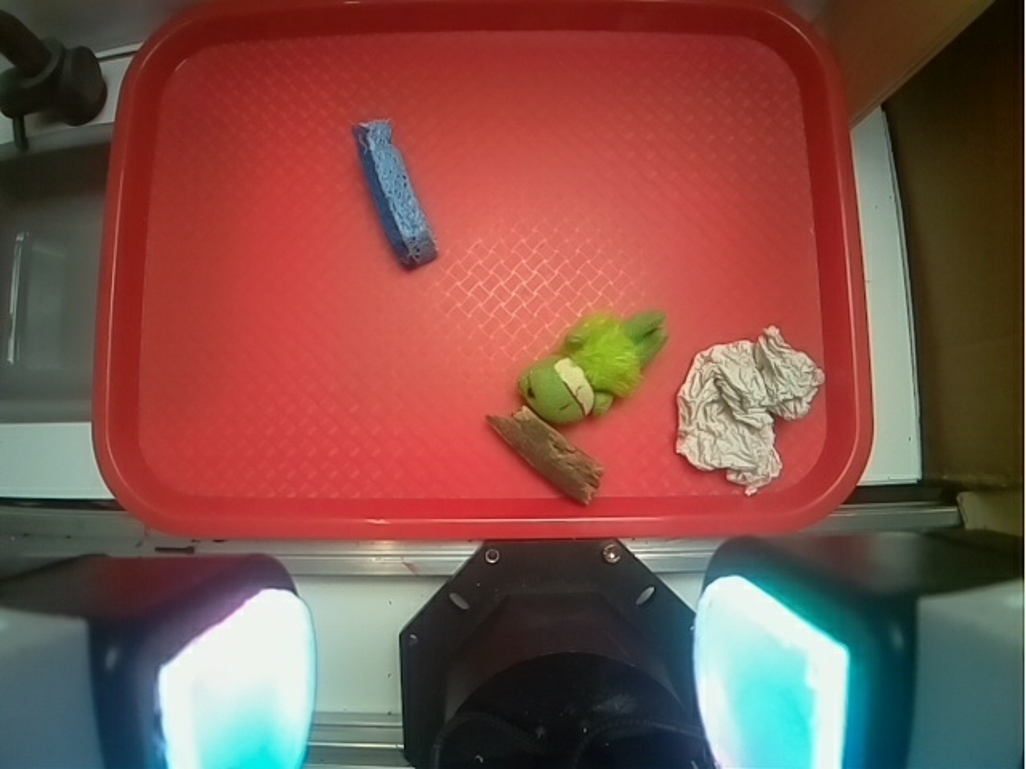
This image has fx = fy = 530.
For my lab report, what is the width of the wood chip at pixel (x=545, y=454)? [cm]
2.2
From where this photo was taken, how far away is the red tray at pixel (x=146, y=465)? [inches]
11.0
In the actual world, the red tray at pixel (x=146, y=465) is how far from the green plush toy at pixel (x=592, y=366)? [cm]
24.3
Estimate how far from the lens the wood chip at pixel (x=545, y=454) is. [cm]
26.6
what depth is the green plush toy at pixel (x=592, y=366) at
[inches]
9.8
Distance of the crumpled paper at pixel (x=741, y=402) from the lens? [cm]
26.7
